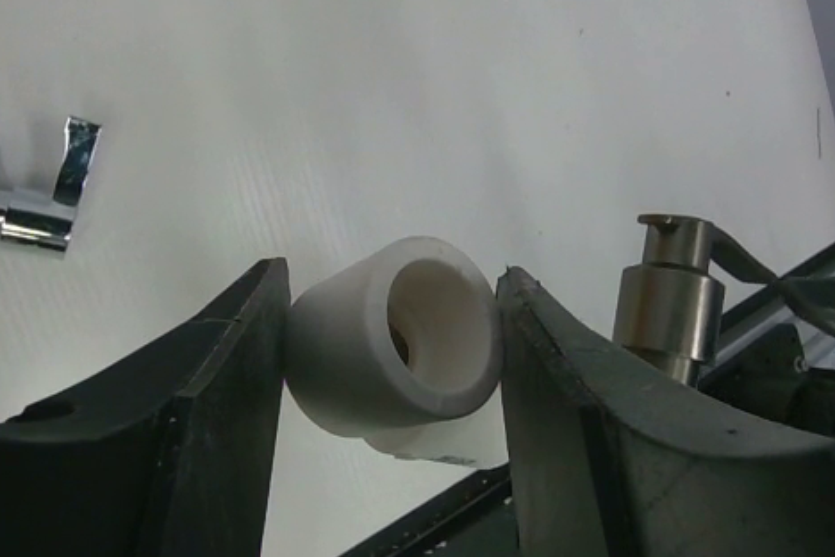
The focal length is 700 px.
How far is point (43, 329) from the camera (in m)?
0.33
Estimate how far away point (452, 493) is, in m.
0.44
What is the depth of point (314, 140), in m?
0.41
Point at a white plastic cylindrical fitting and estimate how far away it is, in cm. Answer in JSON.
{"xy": [359, 324], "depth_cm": 11.8}
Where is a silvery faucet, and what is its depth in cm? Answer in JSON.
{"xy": [33, 220], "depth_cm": 31.0}
